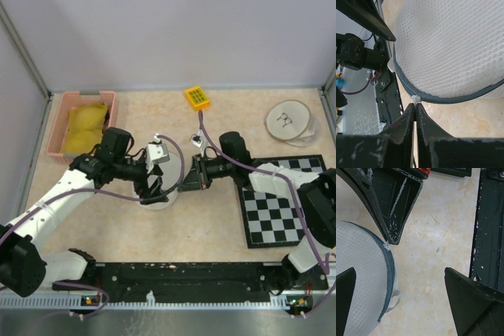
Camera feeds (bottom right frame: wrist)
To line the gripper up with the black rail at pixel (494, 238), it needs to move 22.0 cm right.
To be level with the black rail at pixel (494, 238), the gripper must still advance 17.0 cm.
